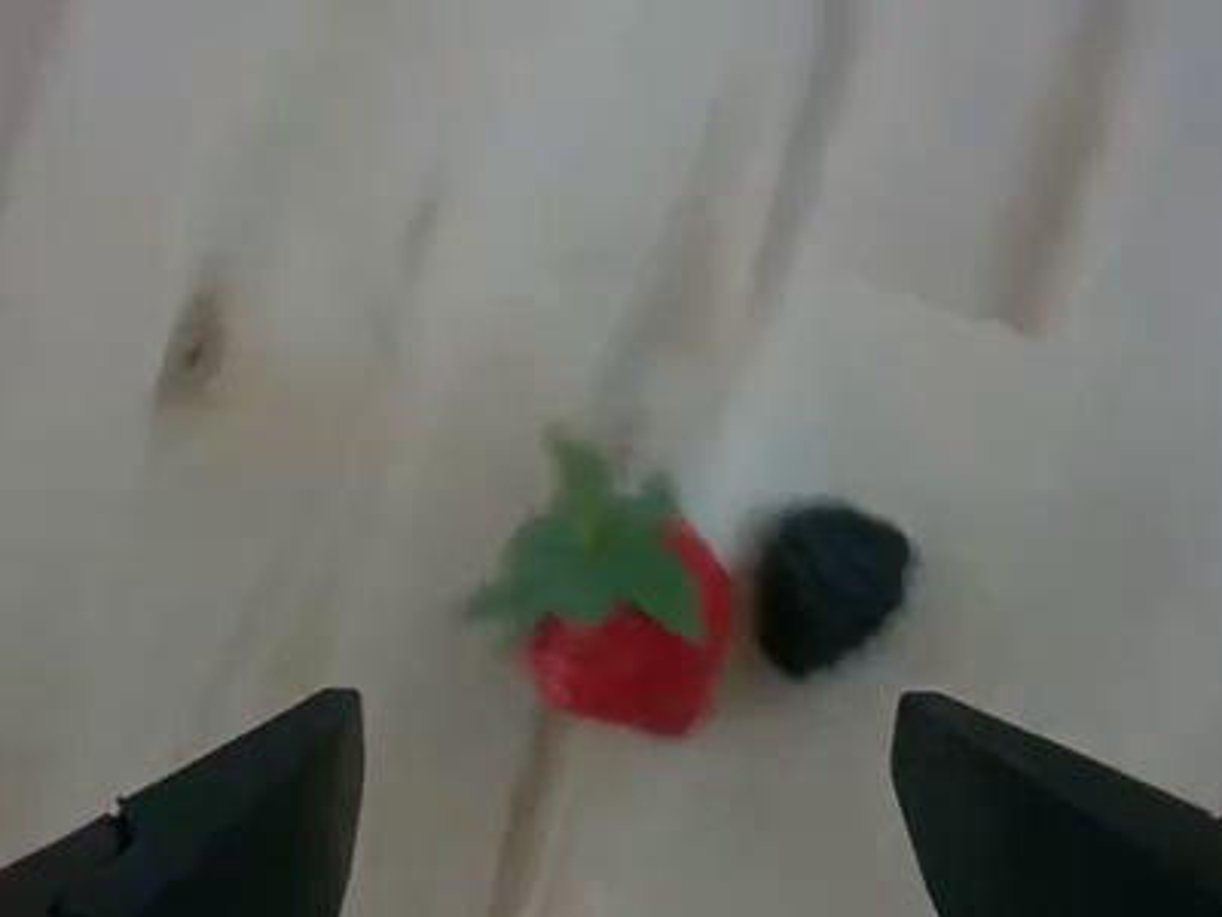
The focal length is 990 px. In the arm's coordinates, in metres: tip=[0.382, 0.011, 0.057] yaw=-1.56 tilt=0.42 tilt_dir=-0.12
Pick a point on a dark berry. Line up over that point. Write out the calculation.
Dark berry: pixel (832, 591)
Spot straight below the gripper: (602, 707)
Gap right in the image ≈ 0.034 m
Gap up in the image ≈ 0.017 m
Image right, in the arm's axes = (cos(yaw), sin(yaw)) = (cos(-1.56), sin(-1.56)) = (0.011, -1.000)
Image up, in the arm's axes = (-sin(yaw), cos(yaw)) = (1.000, 0.011)
Move = gap right · image right + gap up · image up = 0.034 · (0.011, -1.000) + 0.017 · (1.000, 0.011) = (0.017, -0.034) m
New position = tip + move = (0.382, 0.011) + (0.017, -0.034) = (0.399, -0.023) m
Length of the move = √(0.017² + (-0.034)²) = 0.038 m
Already lined up (within 0.02 m)? 0.038 ≥ 0.02, so no
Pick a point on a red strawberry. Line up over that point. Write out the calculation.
Red strawberry: pixel (618, 622)
Spot straight below the gripper: (602, 707)
Gap right in the image ≈ 0.002 m
Gap up in the image ≈ 0.012 m
Image right, in the arm's axes = (cos(yaw), sin(yaw)) = (cos(-1.56), sin(-1.56)) = (0.011, -1.000)
Image up, in the arm's axes = (-sin(yaw), cos(yaw)) = (1.000, 0.011)
Move = gap right · image right + gap up · image up = 0.002 · (0.011, -1.000) + 0.012 · (1.000, 0.011) = (0.012, -0.002) m
New position = tip + move = (0.382, 0.011) + (0.012, -0.002) = (0.394, 0.009) m
Length of the move = √(0.012² + (-0.002)²) = 0.012 m
Already lined up (within 0.02 m)? 0.012 < 0.02, so yes
